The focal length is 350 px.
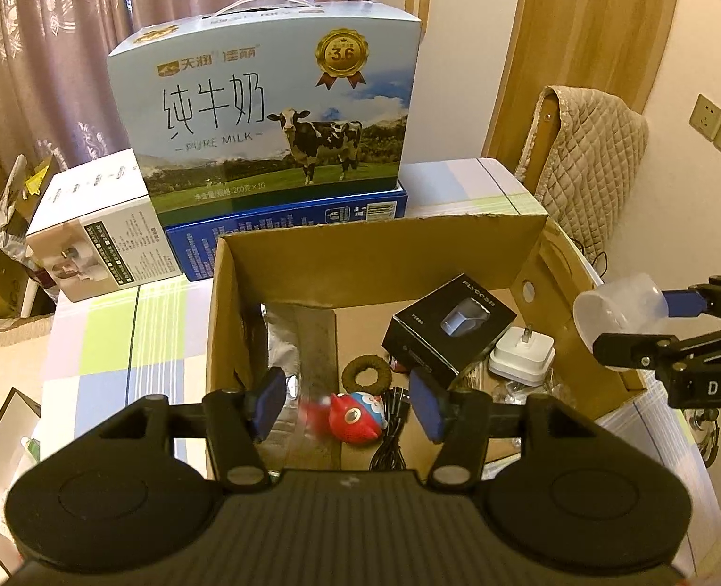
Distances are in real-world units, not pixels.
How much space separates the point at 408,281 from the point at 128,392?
330 mm

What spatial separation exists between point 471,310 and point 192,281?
327mm

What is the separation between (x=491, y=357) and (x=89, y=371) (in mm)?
449

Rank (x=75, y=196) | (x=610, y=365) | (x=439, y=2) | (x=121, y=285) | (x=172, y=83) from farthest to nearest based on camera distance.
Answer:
(x=439, y=2) → (x=121, y=285) → (x=75, y=196) → (x=172, y=83) → (x=610, y=365)

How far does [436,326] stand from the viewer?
308 millimetres

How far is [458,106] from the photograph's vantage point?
667mm

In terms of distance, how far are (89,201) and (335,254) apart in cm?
28.6

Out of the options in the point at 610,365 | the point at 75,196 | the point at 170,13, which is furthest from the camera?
the point at 170,13

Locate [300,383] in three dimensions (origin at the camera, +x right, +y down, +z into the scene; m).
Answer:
(-0.050, 0.076, 0.285)

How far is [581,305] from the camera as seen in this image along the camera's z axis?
6.97 inches

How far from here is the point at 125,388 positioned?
31.1 centimetres

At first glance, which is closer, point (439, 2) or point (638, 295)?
point (638, 295)

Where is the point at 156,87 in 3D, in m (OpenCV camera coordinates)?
(-0.167, -0.170, 0.218)

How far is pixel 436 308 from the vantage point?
0.324m

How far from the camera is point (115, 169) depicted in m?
0.330

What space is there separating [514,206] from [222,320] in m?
0.495

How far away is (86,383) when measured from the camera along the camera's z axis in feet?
0.994

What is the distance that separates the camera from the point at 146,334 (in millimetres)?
354

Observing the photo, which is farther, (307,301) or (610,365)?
(307,301)

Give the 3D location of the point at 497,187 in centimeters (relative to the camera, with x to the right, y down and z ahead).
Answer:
(24.2, -18.4, 56.8)

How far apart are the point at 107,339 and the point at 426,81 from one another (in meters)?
0.866

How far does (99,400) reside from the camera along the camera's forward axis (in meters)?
0.295

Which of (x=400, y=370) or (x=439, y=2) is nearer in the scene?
(x=400, y=370)
